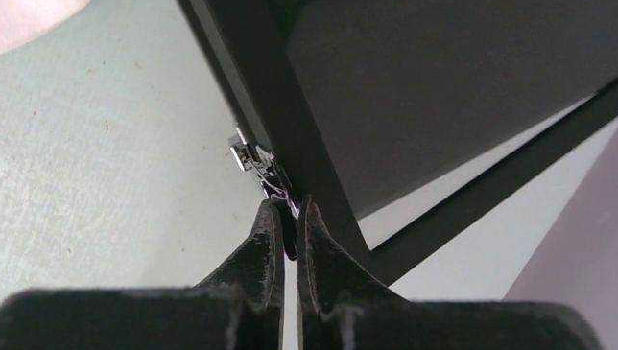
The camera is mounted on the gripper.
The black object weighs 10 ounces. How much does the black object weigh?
The black object weighs 10 ounces.
Need the farther of pixel <60, 73> and pixel <357, 101> from the camera.
Pixel <60, 73>
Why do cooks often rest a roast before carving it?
Resting lets the juices settle back into the meat, so less runs out when it is cut.
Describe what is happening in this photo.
Two dark gripper fingers reach in from the bottom edge and meet near a small shiny metal piece on a black bar. The black bar is part of a dark, angular object that fills much of the upper right. Behind it is a pale, speckled surface, with a pinkish shape in the top left corner.
depth check: the point at pixel <463, 56> beyond pixel <106, 200>? (yes/no)
No
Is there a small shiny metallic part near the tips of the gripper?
Yes, there is a small shiny metallic part by the gripper tips.
Judging from the image, how far is pixel <518, 103> from the point at pixel <463, 56>?
Approx. 4.8 cm
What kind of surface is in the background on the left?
A pale, lightly speckled surface.
Where along the depth axis is pixel <558, 129>, counting from the camera?
Approx. 24.9 cm
